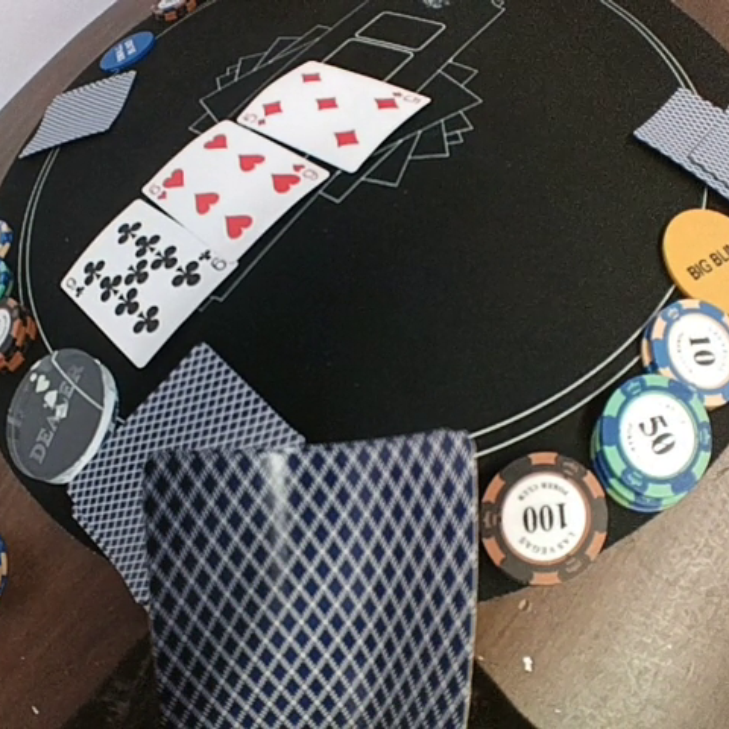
left shift needed to align gripper with the orange disc?
A. No B. Yes
Answer:
A
How deep is the orange disc relative to the fingertips, in the gripper's pointing direction?
A. 0.149 m B. 0.056 m C. 0.091 m D. 0.243 m
Answer:
C
Estimate the vertical offset, in the gripper's own frame, from the end-effector axis to the orange disc.
A. 0.068 m up B. 0.068 m down
Answer:
A
